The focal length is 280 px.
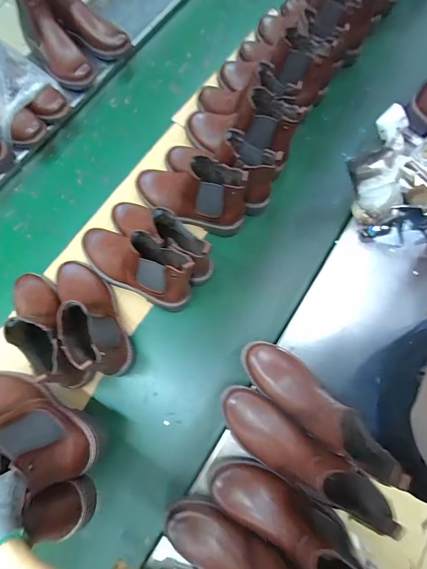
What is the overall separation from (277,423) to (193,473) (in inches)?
7.96

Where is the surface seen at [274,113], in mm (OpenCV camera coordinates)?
(126, -359, 603)

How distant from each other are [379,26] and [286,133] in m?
0.673

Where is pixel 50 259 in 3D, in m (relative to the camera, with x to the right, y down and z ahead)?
(-0.390, -0.060, 0.656)

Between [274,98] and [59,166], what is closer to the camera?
[274,98]

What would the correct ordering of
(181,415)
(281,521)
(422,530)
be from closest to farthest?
(422,530), (281,521), (181,415)

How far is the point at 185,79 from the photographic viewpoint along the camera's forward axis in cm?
90.4

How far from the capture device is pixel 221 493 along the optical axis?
0.453 meters

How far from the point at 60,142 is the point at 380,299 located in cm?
96.9

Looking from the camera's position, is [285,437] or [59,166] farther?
[59,166]

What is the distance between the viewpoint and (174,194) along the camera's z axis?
0.643 m

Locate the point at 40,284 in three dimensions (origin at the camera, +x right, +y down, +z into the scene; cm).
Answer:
(-36.1, 0.0, 56.9)

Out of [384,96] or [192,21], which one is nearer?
[192,21]

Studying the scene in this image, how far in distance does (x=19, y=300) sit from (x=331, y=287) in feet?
2.546

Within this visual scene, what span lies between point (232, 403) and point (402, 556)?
0.897ft

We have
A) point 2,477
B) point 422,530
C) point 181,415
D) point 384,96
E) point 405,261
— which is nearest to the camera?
point 2,477

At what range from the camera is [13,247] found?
656 millimetres

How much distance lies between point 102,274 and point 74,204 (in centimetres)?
23.6

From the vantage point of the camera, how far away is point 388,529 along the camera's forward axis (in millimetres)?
352

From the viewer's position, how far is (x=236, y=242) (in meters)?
0.717

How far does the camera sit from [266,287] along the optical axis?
721 mm

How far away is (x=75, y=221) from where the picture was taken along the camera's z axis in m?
0.694

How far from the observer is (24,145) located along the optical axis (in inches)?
27.35
